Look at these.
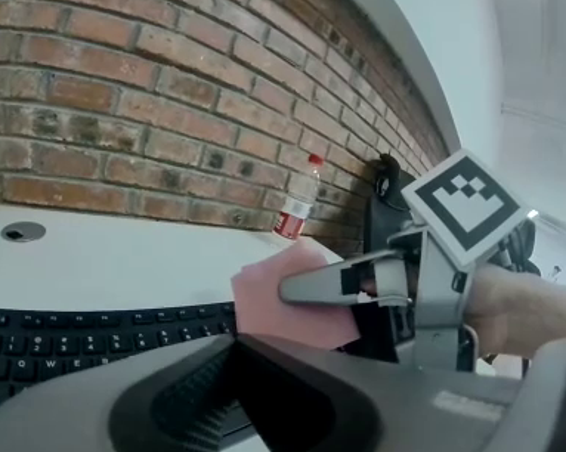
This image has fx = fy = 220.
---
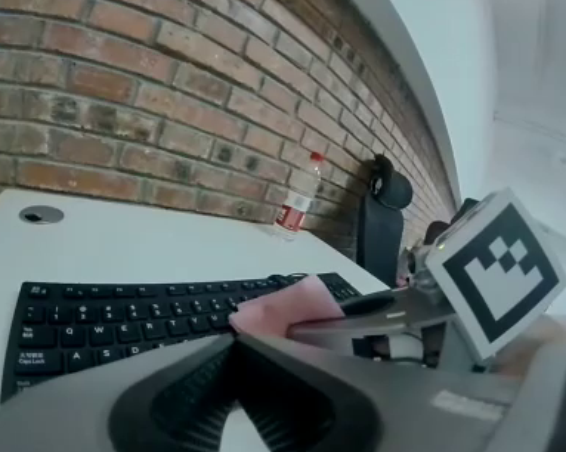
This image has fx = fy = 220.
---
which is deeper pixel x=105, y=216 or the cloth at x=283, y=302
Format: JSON {"answer": "pixel x=105, y=216"}
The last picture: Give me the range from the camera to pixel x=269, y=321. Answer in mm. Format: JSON {"answer_mm": 197}
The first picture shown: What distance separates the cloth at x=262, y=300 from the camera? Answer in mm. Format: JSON {"answer_mm": 210}
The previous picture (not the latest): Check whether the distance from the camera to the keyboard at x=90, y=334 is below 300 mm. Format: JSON {"answer": true}
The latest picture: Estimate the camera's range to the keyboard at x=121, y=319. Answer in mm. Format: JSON {"answer_mm": 128}
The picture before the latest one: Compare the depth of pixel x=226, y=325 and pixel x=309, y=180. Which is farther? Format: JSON {"answer": "pixel x=309, y=180"}
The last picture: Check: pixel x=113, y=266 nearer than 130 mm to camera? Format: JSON {"answer": false}
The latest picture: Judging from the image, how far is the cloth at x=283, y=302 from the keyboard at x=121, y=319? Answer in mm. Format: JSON {"answer_mm": 135}
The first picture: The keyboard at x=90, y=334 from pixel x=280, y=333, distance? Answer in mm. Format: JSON {"answer_mm": 159}
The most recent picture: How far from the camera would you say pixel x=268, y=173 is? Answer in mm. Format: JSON {"answer_mm": 575}
